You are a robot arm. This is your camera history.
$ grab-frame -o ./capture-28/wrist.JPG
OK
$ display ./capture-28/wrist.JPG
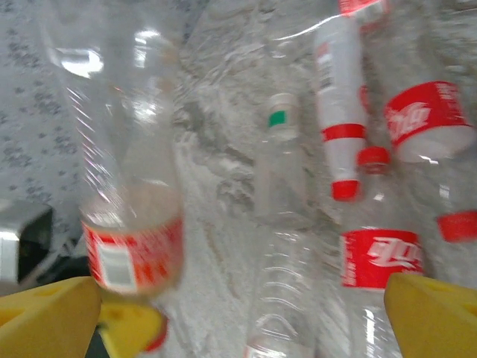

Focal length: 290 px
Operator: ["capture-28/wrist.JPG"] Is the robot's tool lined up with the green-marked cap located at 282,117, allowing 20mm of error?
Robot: No.
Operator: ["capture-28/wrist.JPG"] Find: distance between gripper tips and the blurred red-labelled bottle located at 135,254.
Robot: 97mm.
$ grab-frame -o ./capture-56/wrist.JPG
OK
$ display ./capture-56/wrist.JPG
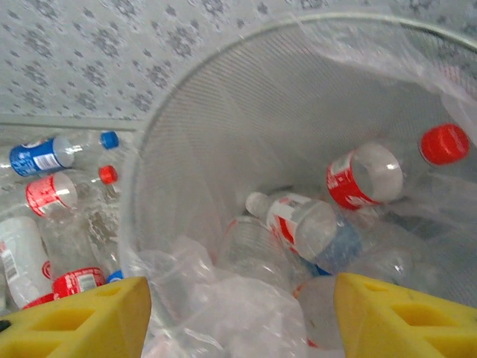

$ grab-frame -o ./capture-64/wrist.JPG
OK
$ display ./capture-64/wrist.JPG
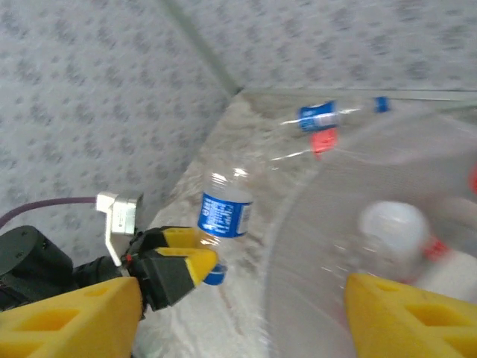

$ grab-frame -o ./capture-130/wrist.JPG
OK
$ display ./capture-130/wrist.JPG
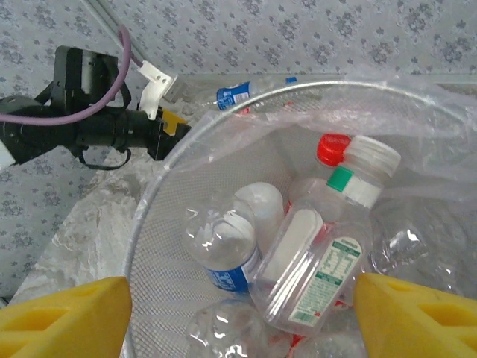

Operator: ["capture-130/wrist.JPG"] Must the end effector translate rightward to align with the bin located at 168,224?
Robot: No.
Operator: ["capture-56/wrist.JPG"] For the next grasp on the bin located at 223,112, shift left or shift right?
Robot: Left, as far as I can tell.
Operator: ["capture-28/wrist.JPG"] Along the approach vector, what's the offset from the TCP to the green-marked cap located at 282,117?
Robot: Around 274mm to go.
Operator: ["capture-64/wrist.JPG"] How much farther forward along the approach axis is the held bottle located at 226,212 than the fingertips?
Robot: About 191mm along the axis.
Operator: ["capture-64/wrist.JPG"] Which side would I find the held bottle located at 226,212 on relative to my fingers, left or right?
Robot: Left, as far as I can tell.
